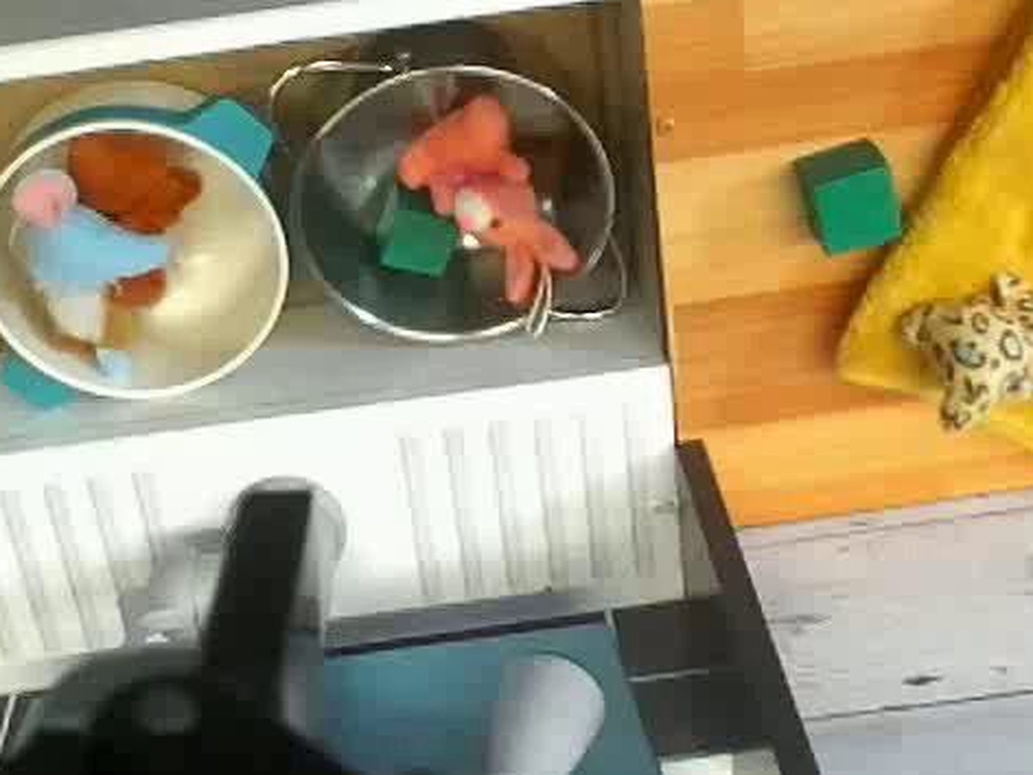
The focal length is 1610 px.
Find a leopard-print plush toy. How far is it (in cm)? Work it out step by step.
Pixel: (999, 342)
Edges: (974, 301), (1015, 400)
Apparent size = sqrt((1015 - 974)**2 + (400 - 301)**2) = 107 px
True size ~ 4.2 cm
Distance from the camera = focal length * true size / apparent size = 1610 * 4.2 / 107 = 63.2 cm
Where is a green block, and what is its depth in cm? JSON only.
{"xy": [843, 178], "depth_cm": 59.8}
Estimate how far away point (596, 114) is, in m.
0.675
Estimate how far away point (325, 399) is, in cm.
66.2
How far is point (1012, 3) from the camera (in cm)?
58.0
